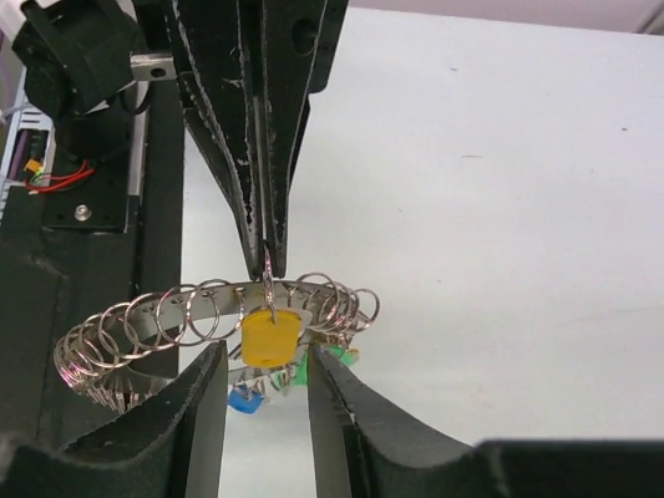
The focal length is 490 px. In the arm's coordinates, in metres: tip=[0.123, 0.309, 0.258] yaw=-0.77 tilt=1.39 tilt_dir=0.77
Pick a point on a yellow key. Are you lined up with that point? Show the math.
Yellow key: at (269, 344)
Going straight down, the gripper lands at: (227, 478)
Gap right in the image ≈ 0.006 m
Gap up in the image ≈ 0.020 m
Image right, in the arm's axes = (cos(yaw), sin(yaw)) = (cos(-0.77), sin(-0.77)) = (0.718, -0.696)
Image up, in the arm's axes = (-sin(yaw), cos(yaw)) = (0.696, 0.718)
Move = gap right × image right + gap up × image up = 0.006 × (0.718, -0.696) + 0.020 × (0.696, 0.718) = (0.018, 0.010) m
Target = tip + move = (0.123, 0.309) + (0.018, 0.010) = (0.141, 0.319) m
Distance to move = √(0.018² + 0.010²) = 0.021 m
Lined up (within 0.02 m)? 0.021 ≥ 0.02, so no
